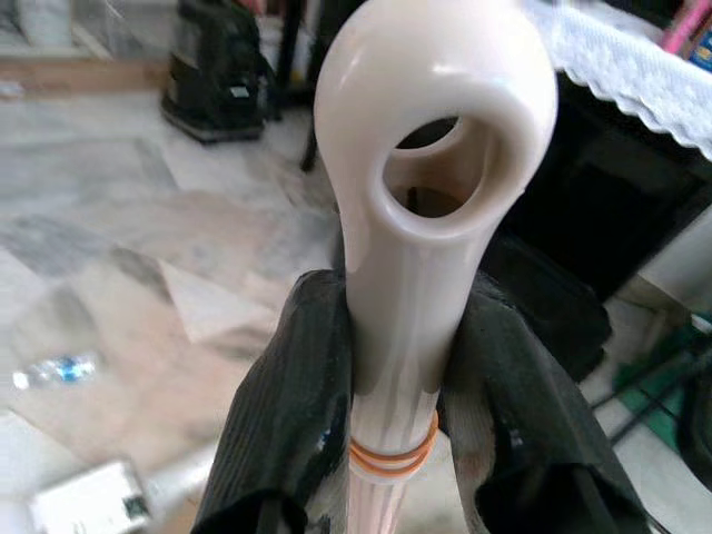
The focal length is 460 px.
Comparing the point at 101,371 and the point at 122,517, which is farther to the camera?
the point at 101,371

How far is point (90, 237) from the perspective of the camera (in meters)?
1.02

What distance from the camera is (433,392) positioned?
3.47 inches

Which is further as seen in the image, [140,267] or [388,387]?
[140,267]

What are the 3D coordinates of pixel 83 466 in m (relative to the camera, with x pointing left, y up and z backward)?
(0.460, -0.331, -0.743)

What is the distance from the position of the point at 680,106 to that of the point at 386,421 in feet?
3.62

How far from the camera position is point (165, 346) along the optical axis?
36.13 inches

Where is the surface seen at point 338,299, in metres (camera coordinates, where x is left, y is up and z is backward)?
(0.004, -0.006, -0.081)

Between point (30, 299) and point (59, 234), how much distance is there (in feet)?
0.59

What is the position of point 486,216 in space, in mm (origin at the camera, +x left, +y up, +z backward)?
(-18, 7, -63)

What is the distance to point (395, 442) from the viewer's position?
0.10 meters

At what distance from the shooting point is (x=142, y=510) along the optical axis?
71.2 centimetres

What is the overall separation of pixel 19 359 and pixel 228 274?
439 millimetres

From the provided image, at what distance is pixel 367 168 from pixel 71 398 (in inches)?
37.00

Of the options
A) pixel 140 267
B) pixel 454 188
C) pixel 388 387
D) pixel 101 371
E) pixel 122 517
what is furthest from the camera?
pixel 140 267

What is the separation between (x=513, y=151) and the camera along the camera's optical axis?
0.06 m

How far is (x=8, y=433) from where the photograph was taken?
74.0 centimetres

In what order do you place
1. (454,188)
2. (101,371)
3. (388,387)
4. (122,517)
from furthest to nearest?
1. (101,371)
2. (122,517)
3. (388,387)
4. (454,188)

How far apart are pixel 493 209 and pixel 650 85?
3.654 ft

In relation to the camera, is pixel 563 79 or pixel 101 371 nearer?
pixel 101 371

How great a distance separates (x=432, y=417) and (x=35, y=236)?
45.30 inches

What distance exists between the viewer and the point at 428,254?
64mm

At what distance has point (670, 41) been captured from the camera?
92.4cm
